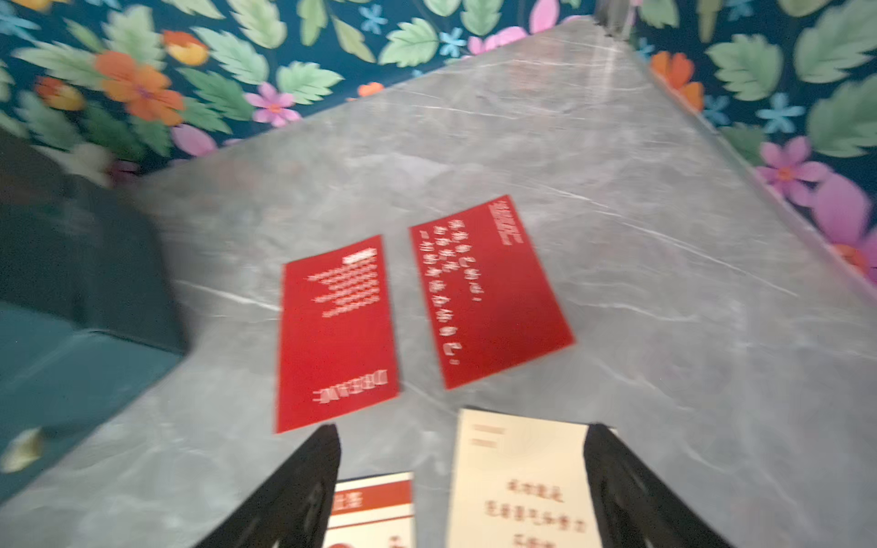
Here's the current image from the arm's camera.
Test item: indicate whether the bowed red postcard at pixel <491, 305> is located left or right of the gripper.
The bowed red postcard at pixel <491, 305>? right.
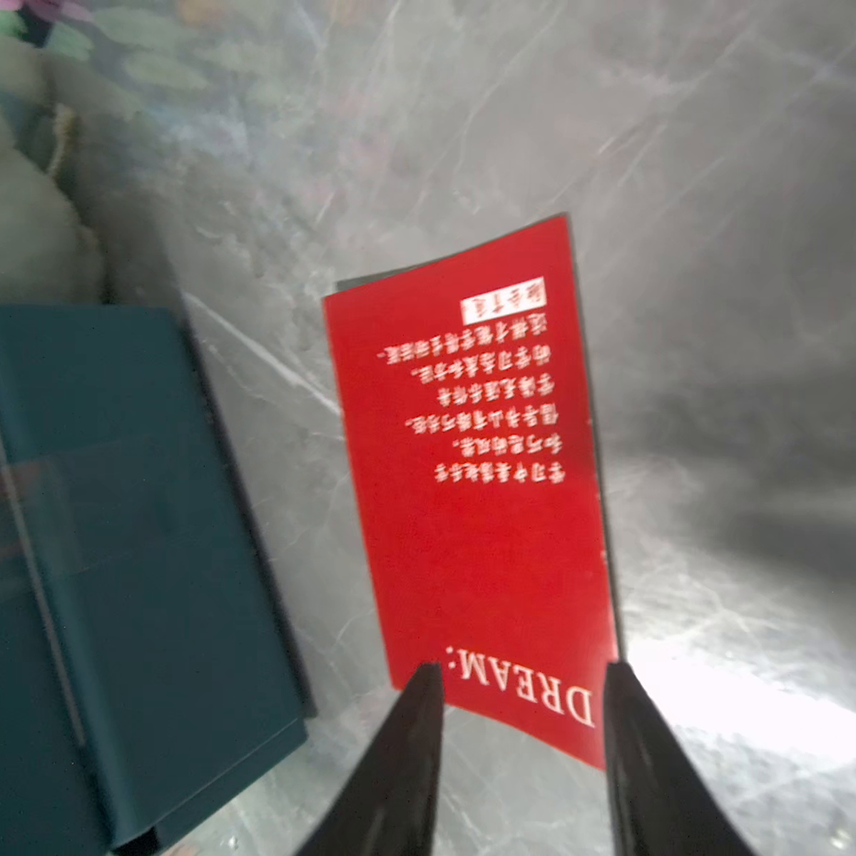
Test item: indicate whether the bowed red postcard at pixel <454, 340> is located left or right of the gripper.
The bowed red postcard at pixel <454, 340>? left.
